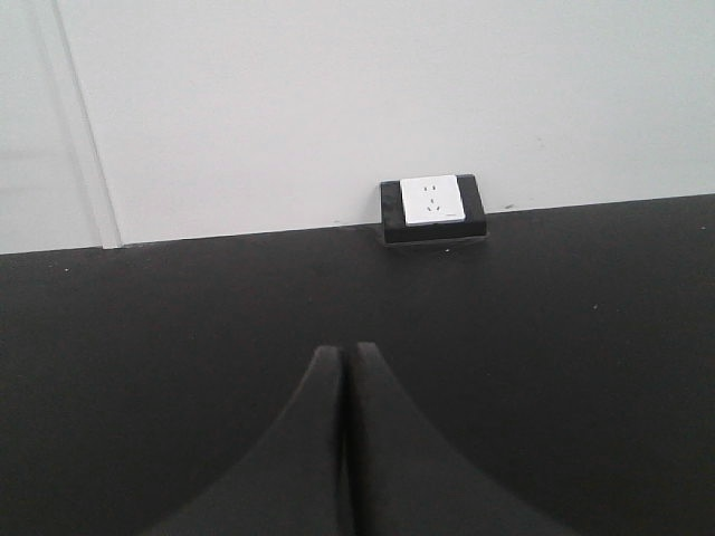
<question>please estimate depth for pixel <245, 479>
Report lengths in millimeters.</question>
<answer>70 mm</answer>
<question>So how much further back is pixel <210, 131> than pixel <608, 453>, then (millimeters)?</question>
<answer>411 mm</answer>
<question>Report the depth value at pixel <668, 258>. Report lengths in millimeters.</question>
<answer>674 mm</answer>
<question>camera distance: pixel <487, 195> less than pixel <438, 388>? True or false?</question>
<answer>false</answer>
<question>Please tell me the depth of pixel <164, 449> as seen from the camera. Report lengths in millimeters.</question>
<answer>444 mm</answer>
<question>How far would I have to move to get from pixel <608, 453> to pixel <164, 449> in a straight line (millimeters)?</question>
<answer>336 mm</answer>
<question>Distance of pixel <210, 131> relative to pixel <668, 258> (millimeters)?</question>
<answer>630 mm</answer>
